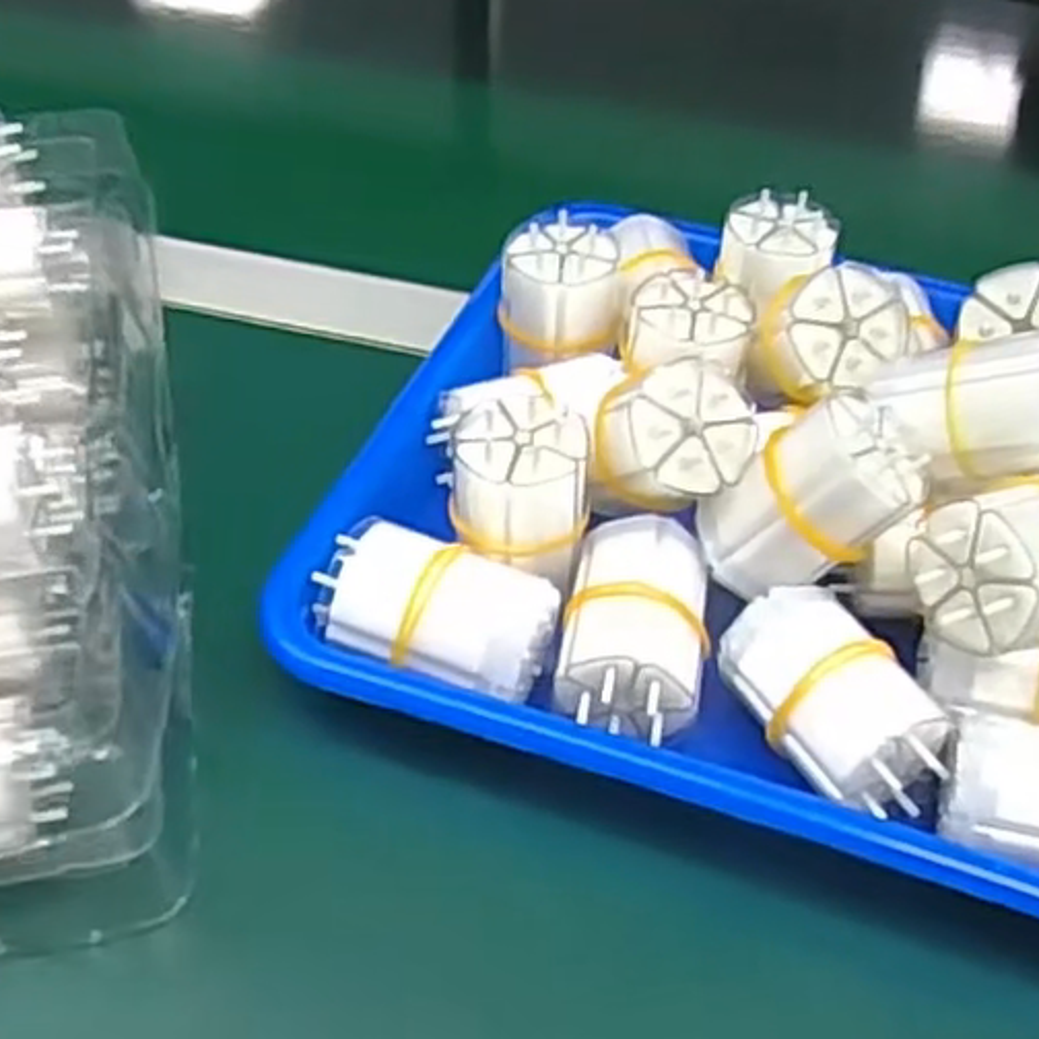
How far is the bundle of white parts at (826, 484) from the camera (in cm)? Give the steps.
Edge pixels: (711, 572), (902, 428)
Actual span ~ 6.7 cm
Span in pixels = sqrt((902 - 711)**2 + (572 - 428)**2) = 239 px
Focal length ~ 1330 px
Distance from the camera = focal length * actual span / span in pixels = 1330 * 6.7 / 239 = 37.3 cm
